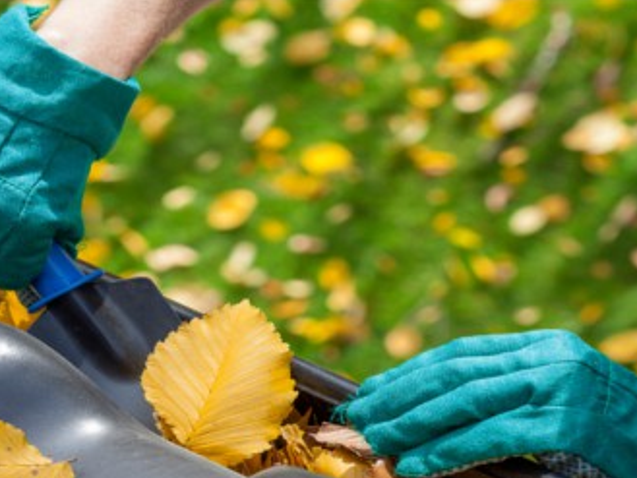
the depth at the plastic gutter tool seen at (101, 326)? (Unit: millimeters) 1226 millimeters
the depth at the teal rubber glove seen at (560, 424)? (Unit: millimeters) 1143 millimeters
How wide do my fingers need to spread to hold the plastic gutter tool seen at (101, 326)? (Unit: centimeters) 6.5 centimeters
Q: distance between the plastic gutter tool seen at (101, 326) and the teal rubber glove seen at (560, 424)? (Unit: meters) 0.272 meters
